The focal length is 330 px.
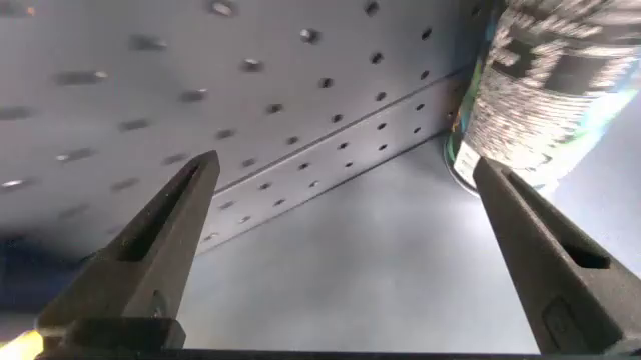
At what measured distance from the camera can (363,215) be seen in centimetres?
20.4

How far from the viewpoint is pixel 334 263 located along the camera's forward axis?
195 mm

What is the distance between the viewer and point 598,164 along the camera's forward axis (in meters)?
0.192

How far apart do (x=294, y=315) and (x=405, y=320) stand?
0.199ft

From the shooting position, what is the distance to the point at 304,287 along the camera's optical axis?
192 millimetres

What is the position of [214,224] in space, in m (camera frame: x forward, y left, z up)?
(0.194, 0.062, -0.024)

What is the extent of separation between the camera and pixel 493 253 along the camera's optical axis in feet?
0.592

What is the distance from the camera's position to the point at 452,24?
0.141m

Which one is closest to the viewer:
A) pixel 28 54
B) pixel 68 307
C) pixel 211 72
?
pixel 68 307

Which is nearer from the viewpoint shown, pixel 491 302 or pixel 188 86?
pixel 188 86

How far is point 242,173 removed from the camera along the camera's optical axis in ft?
0.548

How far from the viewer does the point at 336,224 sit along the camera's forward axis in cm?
20.5

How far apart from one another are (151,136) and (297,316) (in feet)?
0.402

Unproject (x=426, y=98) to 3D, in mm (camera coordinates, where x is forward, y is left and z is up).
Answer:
(178, -58, 46)

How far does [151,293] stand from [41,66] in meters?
0.073

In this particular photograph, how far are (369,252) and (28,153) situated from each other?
0.528 ft

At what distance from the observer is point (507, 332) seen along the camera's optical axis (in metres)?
0.163

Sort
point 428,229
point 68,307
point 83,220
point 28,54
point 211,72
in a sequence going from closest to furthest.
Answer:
point 68,307 → point 28,54 → point 211,72 → point 83,220 → point 428,229

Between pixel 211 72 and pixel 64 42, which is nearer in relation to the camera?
pixel 64 42

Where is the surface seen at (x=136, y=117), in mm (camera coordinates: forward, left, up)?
(117, 66, 24)

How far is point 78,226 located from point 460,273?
0.192m

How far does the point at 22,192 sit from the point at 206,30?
94 millimetres

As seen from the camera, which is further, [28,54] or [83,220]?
[83,220]
